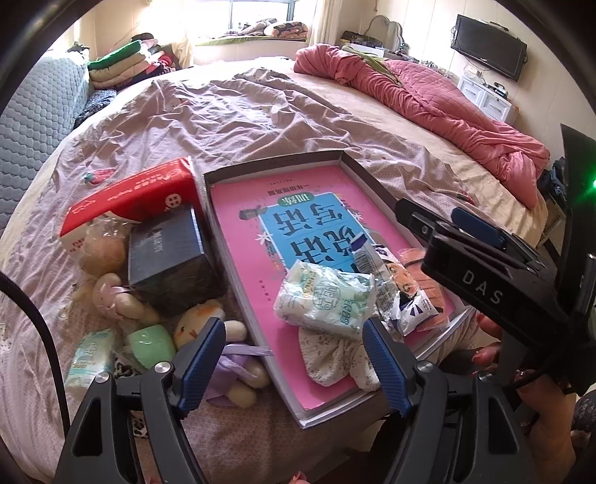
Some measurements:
- distance camera the red tissue carton at (127, 197)
Answer in meters.
- 0.179 m
- What distance separates the pink book at (242, 231) from the camera (meters)?
- 0.257 m
- How far do you reckon the rumpled bed at (238, 112) is from the pale green tissue pack at (324, 298) (meters)?
- 0.521 m
- Any idea how far the dark box at (164, 257) is from the shallow box at (275, 162) (meters)?
- 0.215 m
- What's the distance to the shallow box at (275, 162) from the camera position (meters)?
- 0.310 m
- From where the camera stands, is the green sponge at (151, 346) or the rumpled bed at (238, 112) closer?
- The green sponge
- As seen in the photo, which lies farther from the camera: the floral scrunchie at (335, 359) or the white snack packet at (406, 302)?
- The white snack packet
